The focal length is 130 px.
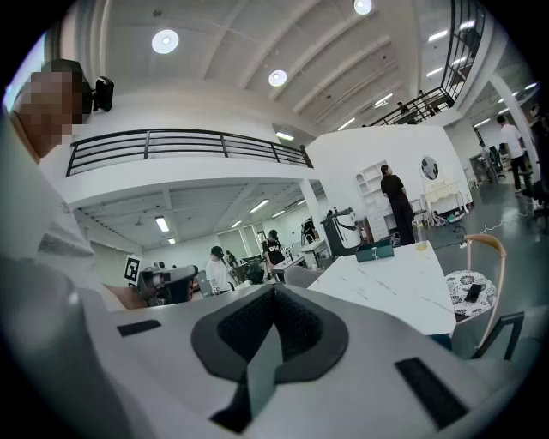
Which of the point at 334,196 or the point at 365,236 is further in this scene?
the point at 334,196

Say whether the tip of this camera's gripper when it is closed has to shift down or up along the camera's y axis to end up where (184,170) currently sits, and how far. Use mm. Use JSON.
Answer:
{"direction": "up", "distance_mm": 831}

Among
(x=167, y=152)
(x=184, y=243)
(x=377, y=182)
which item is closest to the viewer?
(x=167, y=152)

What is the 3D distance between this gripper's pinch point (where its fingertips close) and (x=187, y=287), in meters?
0.262

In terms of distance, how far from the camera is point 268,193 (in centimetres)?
442.8

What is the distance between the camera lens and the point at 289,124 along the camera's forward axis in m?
4.354

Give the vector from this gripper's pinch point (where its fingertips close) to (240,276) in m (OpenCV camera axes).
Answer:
(-1.217, 1.832, 4.017)

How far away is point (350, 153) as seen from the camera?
10.257 ft

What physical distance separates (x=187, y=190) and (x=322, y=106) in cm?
700.9

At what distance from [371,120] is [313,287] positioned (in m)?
9.314

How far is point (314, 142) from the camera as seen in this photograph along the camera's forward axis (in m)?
3.868

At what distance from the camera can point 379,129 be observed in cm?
240.4

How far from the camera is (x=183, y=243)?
17.100ft

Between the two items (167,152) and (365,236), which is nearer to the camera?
(167,152)

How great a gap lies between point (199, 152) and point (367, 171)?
395.7 centimetres

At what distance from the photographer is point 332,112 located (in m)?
5.374

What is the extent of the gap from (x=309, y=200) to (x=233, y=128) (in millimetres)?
2831

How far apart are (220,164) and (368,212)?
3763 mm

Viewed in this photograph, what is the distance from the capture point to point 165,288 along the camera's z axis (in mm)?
216

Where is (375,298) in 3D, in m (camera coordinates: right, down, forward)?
(0.390, 0.307, 0.392)

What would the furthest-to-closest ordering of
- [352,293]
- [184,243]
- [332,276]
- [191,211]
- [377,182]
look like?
[184,243] → [191,211] → [377,182] → [332,276] → [352,293]

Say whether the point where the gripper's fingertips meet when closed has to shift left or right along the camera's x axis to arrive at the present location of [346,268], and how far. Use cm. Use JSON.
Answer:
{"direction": "right", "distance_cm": 45.8}

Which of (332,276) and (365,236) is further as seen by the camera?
(365,236)

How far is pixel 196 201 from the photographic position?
2868 millimetres

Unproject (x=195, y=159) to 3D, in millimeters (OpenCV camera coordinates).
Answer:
(-1323, -1011, 1782)

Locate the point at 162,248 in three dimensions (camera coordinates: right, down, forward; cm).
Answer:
(-509.2, 120.8, 461.6)

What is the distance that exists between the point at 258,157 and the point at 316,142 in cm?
213.8
